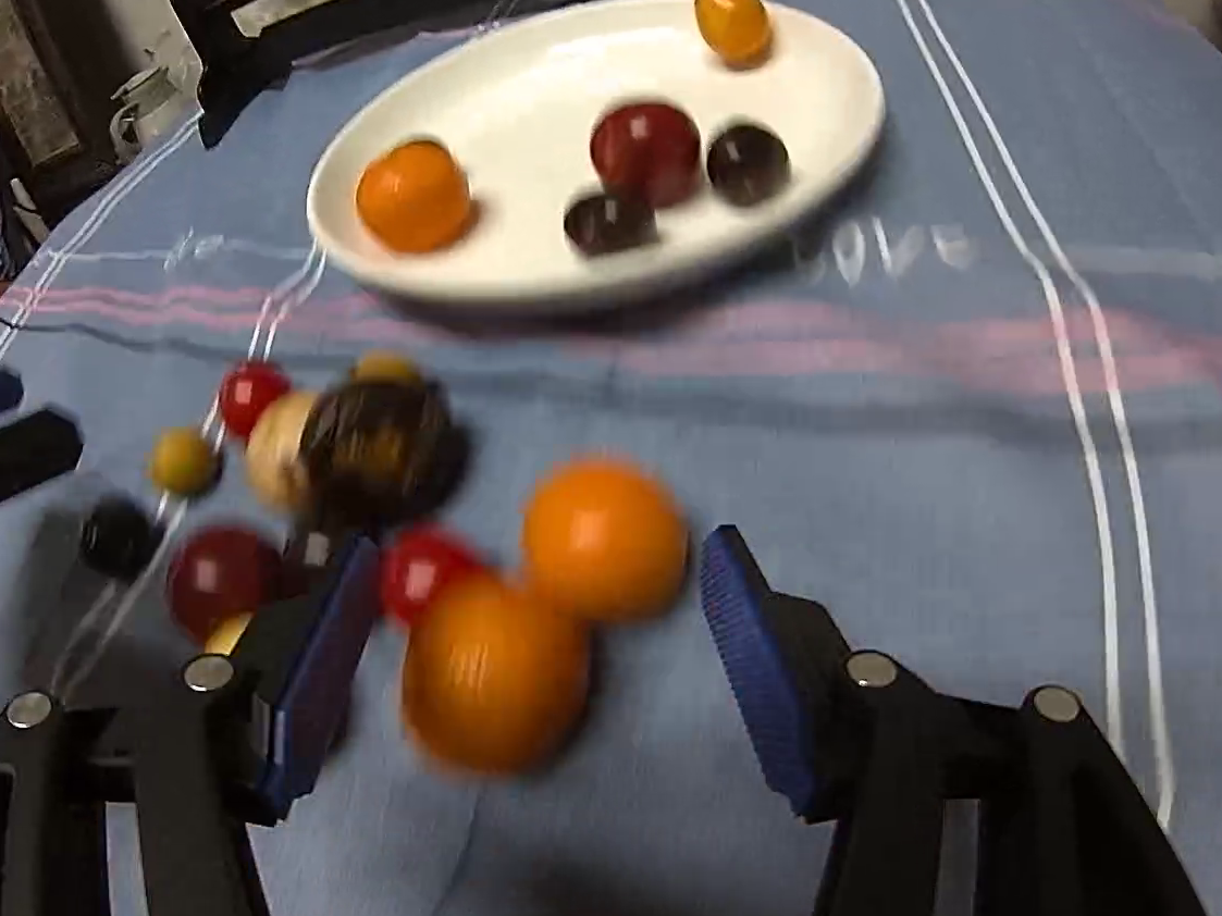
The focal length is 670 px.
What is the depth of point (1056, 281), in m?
0.16
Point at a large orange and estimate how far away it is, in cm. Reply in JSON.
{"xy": [495, 669], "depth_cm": 11.5}
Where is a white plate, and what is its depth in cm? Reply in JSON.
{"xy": [513, 99], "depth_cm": 34.7}
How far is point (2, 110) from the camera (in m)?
1.31
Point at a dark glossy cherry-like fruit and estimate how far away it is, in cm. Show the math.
Pixel: (646, 149)
Endpoints: (591, 155), (700, 155)
Size in pixels = 700 - 591 = 109 px
True size ≈ 4.0 cm
Distance from the camera = focal length * true size / size in pixels = 670 * 4.0 / 109 = 24.6 cm
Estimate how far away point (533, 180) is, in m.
0.29
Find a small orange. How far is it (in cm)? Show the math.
Pixel: (410, 198)
Endpoints: (368, 229), (461, 171)
Size in pixels = sqrt((461 - 368)^2 + (229 - 171)^2) = 110 px
True size ≈ 4.3 cm
Distance from the camera = focal length * true size / size in pixels = 670 * 4.3 / 110 = 26.2 cm
